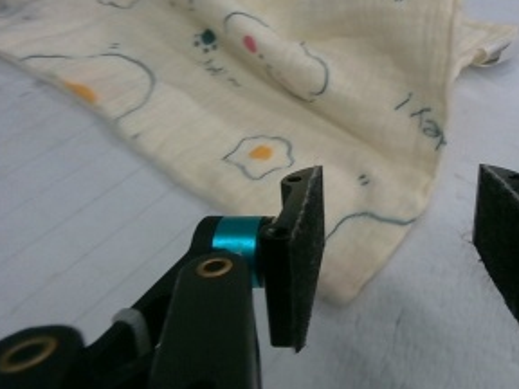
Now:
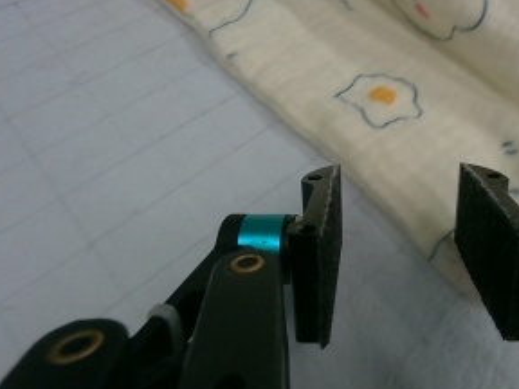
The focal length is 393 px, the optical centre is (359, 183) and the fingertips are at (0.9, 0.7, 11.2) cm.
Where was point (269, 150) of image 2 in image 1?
[169, 209]
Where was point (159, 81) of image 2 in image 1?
[74, 166]
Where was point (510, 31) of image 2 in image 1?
[348, 92]
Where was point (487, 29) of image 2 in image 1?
[331, 92]
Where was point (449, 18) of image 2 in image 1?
[304, 87]
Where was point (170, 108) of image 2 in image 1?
[84, 187]
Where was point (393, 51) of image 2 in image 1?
[272, 115]
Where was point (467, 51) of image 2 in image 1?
[325, 108]
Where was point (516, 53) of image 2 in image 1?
[355, 107]
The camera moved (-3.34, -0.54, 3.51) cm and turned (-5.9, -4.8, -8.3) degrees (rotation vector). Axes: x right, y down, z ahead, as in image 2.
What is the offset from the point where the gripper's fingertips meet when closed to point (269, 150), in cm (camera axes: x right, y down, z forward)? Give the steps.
Same point in image 1: (169, 209)
Lens distortion: small
Corrected for the turn = (169, 209) rotated by (5.9, 4.8, 8.3) degrees = (209, 144)
Parallax in x = 209 - 269 = -60 px
Pixels from centre = 209 - 359 = -150 px
Depth = (focal length * move right - pixels from centre * move ahead) / parallax = (393 * (-3.34) - (-150) * 3.51) / (-60) = (-1312.62 - (-526.5)) / (-60) = -786.12 / (-60) = 13.1 cm
Right of the camera = (x - centre x) * depth / focal length = (269 - 359) * 13.1 / 393 = -3.0 cm
Down from the camera = (y - centre y) * depth / focal length = (150 - 183) * 13.1 / 393 = -1.1 cm
Offset = (right, down, depth) - fingertips = (-3.0, -1.1, 13.1) - (0.9, 0.7, 11.2) = (-3.9, -1.8, 1.9) cm
Between the fingers? no
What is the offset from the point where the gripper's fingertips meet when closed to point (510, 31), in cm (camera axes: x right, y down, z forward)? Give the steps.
Same point in image 1: (348, 92)
Lens distortion: small
Corrected for the turn = (348, 92) rotated by (5.9, 4.8, 8.3) degrees = (398, 50)
Parallax in x = 398 - 510 = -112 px
Pixels from centre = 398 - 359 = 39 px
Depth = (focal length * move right - pixels from centre * move ahead) / parallax = (393 * (-3.34) - 39 * 3.51) / (-112) = (-1312.62 - 136.89) / (-112) = -1449.51 / (-112) = 12.9 cm
Right of the camera = (x - centre x) * depth / focal length = (510 - 359) * 12.9 / 393 = 5.0 cm
Down from the camera = (y - centre y) * depth / focal length = (31 - 183) * 12.9 / 393 = -5.0 cm
Offset = (right, down, depth) - fingertips = (5.0, -5.0, 12.9) - (0.9, 0.7, 11.2) = (4.1, -5.7, 1.7) cm
Between the fingers? no
